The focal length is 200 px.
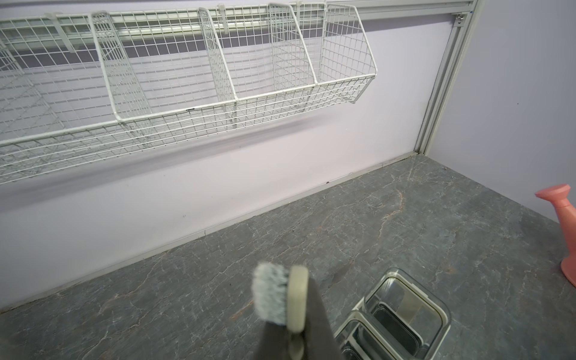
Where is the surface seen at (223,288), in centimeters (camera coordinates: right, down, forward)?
(-12.4, 19.1, 37.2)

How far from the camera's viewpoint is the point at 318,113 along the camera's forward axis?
1.638 ft

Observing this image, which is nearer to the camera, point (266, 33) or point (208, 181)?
point (266, 33)

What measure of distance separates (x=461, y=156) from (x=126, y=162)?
873mm

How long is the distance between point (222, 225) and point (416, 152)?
0.690 m

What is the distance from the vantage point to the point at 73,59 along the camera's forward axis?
0.272 metres

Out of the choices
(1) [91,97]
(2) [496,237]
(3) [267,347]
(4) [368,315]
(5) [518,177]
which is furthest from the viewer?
(5) [518,177]

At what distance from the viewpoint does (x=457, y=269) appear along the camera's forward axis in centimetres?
37.7

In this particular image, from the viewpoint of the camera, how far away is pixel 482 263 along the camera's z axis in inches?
15.08

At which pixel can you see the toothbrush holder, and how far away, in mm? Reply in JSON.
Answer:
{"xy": [433, 301], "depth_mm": 246}

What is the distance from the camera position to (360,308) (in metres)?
0.247

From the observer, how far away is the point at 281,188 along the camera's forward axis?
21.79 inches

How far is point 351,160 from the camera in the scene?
2.048ft

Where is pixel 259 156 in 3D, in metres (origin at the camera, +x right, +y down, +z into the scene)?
(-0.073, -0.046, 0.483)

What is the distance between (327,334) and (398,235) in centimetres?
44.5

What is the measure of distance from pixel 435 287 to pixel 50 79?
66.5cm

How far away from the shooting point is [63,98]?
292mm

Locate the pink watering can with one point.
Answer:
(565, 223)

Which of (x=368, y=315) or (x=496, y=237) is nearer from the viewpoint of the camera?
(x=368, y=315)
